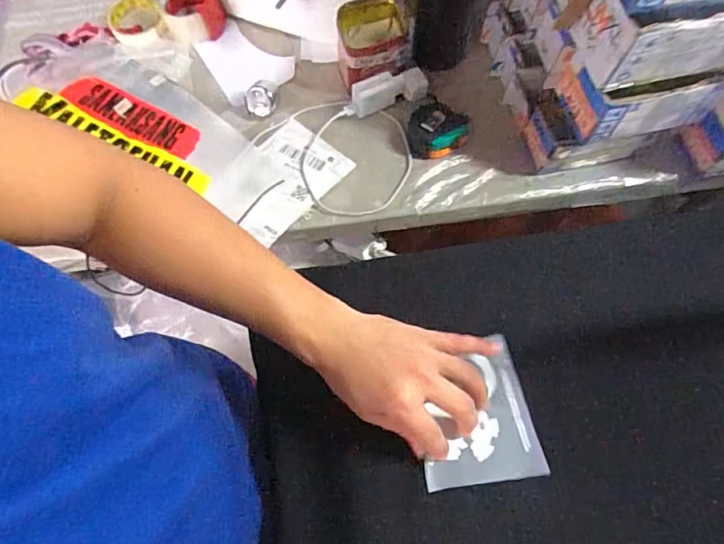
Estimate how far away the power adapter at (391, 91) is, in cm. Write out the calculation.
Opposite edges: (349, 107), (428, 80)
Actual size ≈ 12.1 cm
Size in pixels = sqrt((428 - 349)^2 + (107 - 80)^2) = 83 px
Focal length ≈ 480 px
Depth = focal length * actual size / size in pixels = 480 * 12.1 / 83 = 70.0 cm
